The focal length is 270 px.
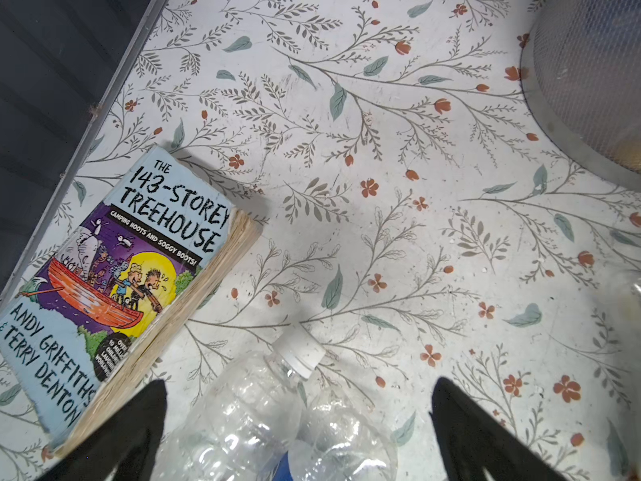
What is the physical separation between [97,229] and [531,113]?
0.40 m

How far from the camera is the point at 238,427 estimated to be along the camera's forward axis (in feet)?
0.49

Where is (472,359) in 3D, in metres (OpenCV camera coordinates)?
(0.112, 0.083, 0.212)

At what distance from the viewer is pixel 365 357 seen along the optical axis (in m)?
0.21

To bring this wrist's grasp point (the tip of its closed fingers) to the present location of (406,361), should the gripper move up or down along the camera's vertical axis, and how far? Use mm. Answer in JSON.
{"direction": "down", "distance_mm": 35}

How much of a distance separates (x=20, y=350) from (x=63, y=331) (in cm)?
3.7

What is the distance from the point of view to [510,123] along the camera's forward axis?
0.26m

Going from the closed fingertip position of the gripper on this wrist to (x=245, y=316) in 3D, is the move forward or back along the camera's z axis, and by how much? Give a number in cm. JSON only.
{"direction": "forward", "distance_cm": 12.6}

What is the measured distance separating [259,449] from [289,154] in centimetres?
21.5

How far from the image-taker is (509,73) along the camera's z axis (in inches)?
10.83

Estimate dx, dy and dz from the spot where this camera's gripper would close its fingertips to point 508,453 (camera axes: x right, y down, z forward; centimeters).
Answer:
(5.3, -0.4, -2.6)

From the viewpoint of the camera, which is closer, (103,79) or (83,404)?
(83,404)

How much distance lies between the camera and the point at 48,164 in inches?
11.38

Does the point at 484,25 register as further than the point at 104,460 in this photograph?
Yes

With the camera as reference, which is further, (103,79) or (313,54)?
(103,79)

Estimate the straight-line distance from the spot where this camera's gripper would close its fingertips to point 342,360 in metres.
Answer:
0.13

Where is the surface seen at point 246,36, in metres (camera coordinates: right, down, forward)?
(-0.083, -0.211, 0.292)

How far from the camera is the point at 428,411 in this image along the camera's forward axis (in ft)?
0.67

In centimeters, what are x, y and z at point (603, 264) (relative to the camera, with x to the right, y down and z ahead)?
(21.8, 1.7, 23.0)

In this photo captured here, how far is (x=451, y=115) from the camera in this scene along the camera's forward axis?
0.26m

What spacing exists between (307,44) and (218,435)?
333mm

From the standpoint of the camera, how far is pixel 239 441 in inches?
5.90

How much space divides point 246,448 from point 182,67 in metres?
0.34

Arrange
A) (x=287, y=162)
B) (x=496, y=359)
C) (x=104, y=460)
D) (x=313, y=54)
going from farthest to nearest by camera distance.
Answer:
(x=313, y=54) > (x=287, y=162) > (x=496, y=359) > (x=104, y=460)

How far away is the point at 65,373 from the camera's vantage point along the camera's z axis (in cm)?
18.1

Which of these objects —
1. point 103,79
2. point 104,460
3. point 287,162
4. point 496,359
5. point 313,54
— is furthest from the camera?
point 103,79

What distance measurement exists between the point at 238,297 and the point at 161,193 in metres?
0.11
